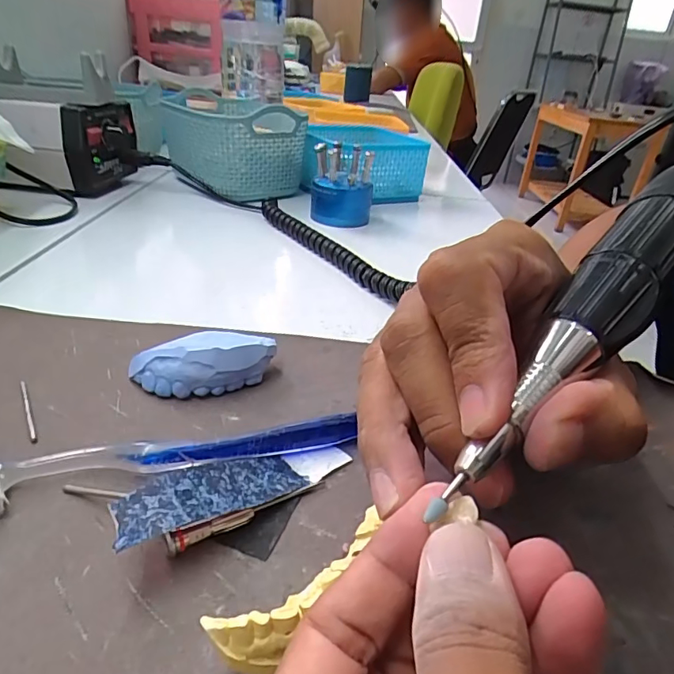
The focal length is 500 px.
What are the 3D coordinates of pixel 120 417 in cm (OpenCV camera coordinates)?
(-9.4, 3.5, 21.8)

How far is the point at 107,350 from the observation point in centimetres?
26.2

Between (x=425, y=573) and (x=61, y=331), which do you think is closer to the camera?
(x=425, y=573)

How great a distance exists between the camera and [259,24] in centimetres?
63.2

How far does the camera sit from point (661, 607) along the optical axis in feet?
0.528

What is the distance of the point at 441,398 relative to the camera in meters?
0.130

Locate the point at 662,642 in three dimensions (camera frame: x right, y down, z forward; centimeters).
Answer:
(9.9, 9.3, 15.1)

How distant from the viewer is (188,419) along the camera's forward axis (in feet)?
0.721

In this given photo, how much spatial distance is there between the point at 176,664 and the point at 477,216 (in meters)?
0.525

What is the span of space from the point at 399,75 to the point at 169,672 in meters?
2.478

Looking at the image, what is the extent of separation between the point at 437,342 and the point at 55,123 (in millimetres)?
469

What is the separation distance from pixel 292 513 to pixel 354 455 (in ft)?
0.128

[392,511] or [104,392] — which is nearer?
[392,511]

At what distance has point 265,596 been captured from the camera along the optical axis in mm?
153

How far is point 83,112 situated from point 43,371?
1.064 feet

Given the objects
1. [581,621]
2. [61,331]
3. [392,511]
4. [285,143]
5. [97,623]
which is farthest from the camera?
[285,143]

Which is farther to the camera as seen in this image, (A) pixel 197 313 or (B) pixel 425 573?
(A) pixel 197 313

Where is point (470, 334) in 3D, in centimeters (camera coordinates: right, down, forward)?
(3.4, -0.1, 12.6)

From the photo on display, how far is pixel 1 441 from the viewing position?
198mm

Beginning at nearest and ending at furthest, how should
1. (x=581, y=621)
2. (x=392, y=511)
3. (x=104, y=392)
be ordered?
(x=581, y=621), (x=392, y=511), (x=104, y=392)

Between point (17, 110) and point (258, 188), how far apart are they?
223 millimetres

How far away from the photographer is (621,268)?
0.146m

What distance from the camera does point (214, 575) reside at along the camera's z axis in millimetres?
157
